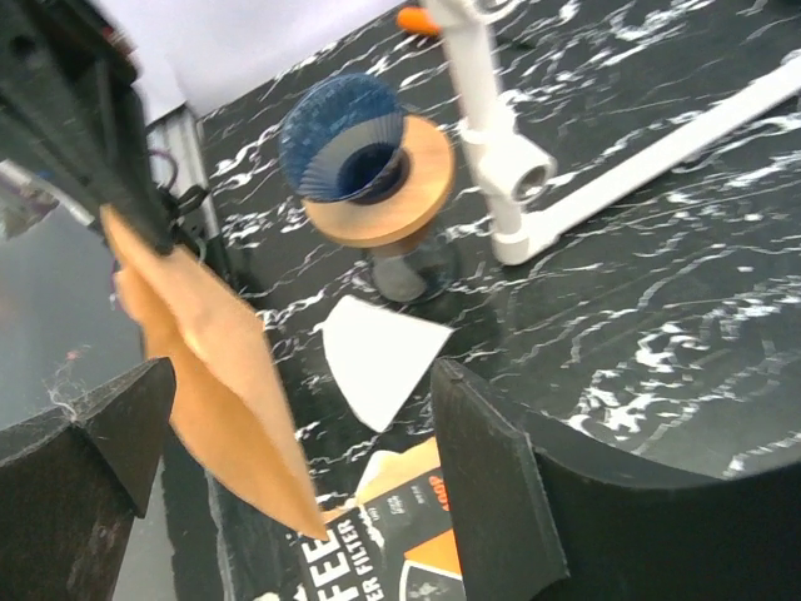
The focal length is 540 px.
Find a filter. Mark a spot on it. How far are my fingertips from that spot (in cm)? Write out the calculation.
Where the fingertips would meet: at (297, 370), depth ~ 14.9 cm
Filter: at (342, 128), depth ~ 39.1 cm
Forward = object depth - fingertip depth = 39.1 - 14.9 = 24.2 cm
Right of the fingertips ~ 1.9 cm
Down from the fingertips ~ -14.6 cm
Total distance = sqrt(forward**2 + right**2 + down**2) = sqrt(24.2**2 + 1.9**2 + (-14.6)**2) = 28.3 cm
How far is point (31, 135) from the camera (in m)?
0.183
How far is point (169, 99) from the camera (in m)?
0.797
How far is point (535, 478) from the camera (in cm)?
7.6
